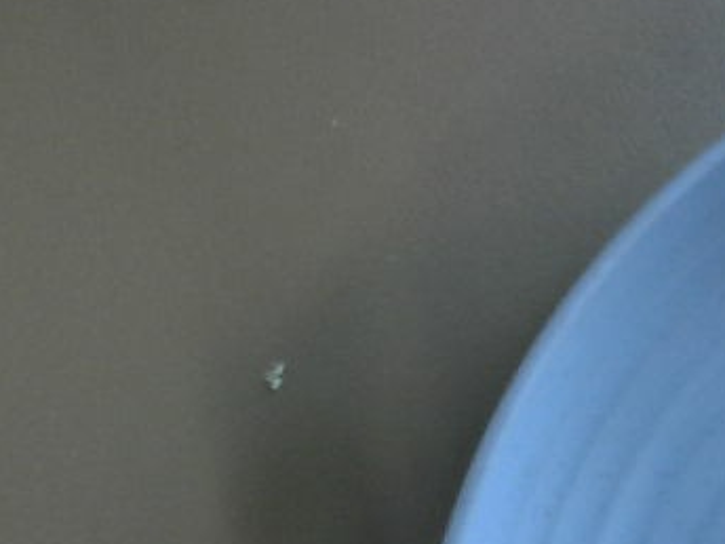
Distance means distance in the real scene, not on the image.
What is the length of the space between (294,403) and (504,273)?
0.041m

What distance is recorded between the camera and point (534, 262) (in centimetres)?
16.5

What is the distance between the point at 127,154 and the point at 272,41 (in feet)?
0.099

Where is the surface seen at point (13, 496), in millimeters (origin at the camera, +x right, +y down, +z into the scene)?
(-54, 35, 153)

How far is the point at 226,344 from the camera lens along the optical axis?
0.159 meters

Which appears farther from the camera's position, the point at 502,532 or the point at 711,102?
the point at 711,102

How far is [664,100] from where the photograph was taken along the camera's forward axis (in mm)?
170

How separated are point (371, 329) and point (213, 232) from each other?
3.0 centimetres

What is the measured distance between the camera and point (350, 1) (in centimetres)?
16.7

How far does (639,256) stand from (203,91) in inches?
2.95

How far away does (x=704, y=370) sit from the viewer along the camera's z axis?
15.9 cm

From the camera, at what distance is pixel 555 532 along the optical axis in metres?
0.153

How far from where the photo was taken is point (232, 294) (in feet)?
0.524

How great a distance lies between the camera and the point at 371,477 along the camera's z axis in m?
0.158

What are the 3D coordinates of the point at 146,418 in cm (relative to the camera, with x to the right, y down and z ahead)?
(-3.4, 2.3, 15.6)

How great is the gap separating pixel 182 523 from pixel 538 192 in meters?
0.080

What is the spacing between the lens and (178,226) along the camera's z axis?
0.160 metres

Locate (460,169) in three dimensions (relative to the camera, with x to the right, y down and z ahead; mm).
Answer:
(16, -17, 166)

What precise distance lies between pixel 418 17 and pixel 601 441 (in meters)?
0.077
